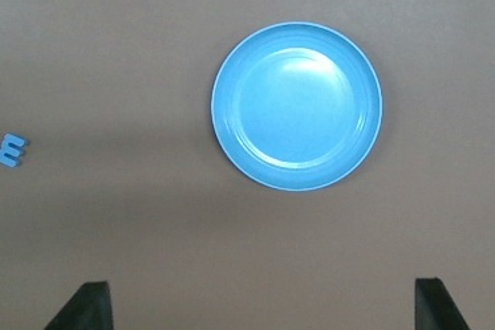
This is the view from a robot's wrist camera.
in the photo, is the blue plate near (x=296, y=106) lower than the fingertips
No.
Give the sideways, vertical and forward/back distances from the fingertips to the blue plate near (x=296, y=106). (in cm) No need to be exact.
1 centimetre to the right, 0 centimetres up and 45 centimetres forward.
